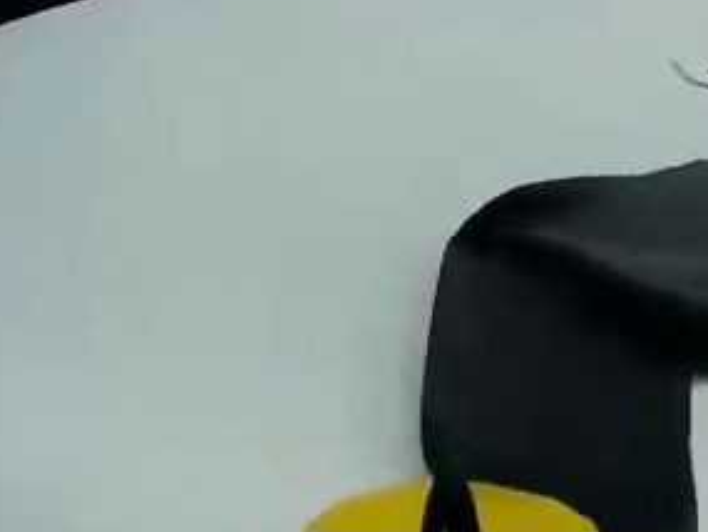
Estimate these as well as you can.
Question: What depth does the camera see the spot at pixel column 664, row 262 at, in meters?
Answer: Depth: 0.172 m.

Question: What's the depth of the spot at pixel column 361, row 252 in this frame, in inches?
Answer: Close to 8.4 in.

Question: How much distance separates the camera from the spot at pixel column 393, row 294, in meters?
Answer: That's 0.192 m.

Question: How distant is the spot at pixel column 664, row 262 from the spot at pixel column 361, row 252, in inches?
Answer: 4.7 in or so.

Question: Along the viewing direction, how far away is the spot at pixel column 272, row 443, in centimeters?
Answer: The camera is 15.0 cm from the spot at pixel column 272, row 443.

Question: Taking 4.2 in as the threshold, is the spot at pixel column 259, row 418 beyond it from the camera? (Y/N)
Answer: Y

